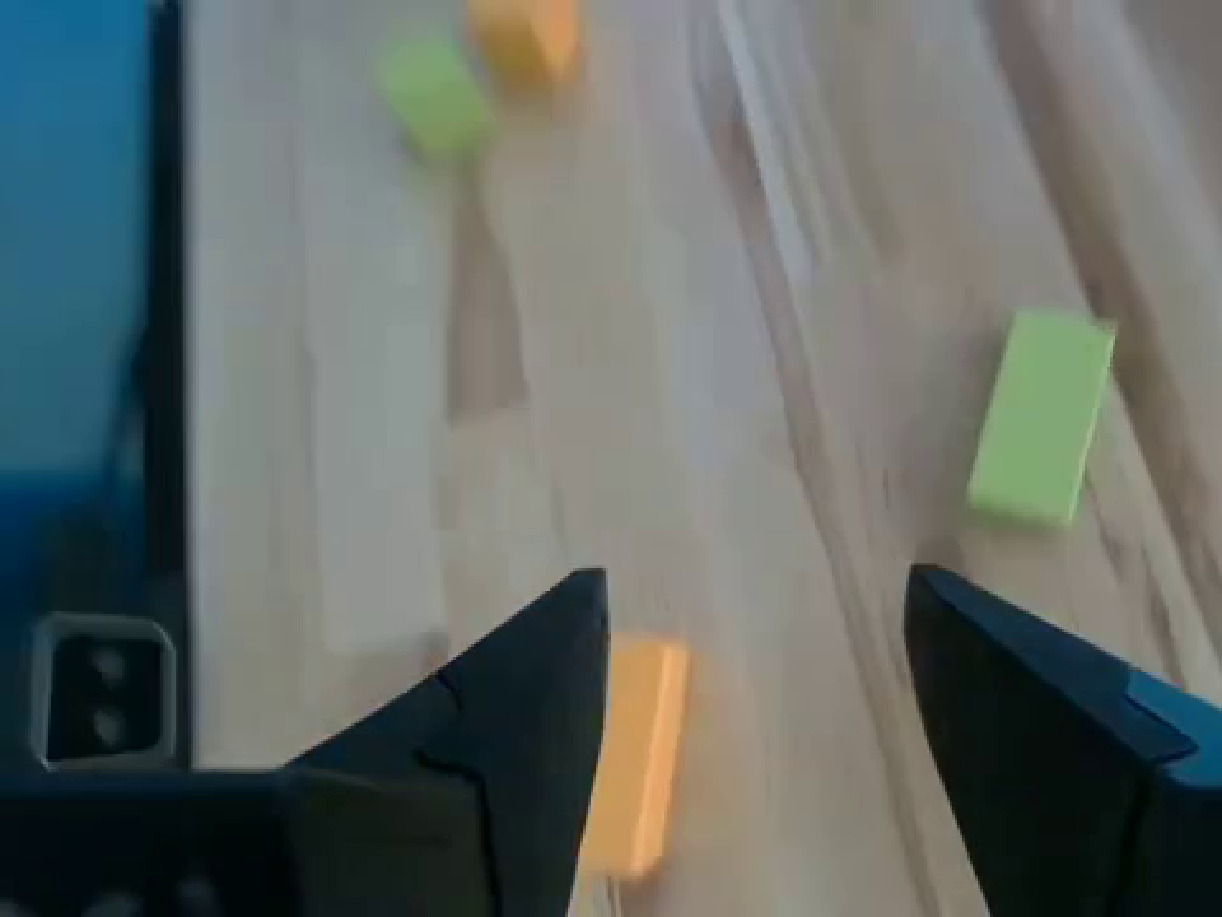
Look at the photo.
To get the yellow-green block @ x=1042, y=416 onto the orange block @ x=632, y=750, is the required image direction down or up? Down.
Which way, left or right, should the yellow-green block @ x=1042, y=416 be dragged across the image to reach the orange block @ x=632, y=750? Left.
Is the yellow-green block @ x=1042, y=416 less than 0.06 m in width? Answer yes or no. Yes.
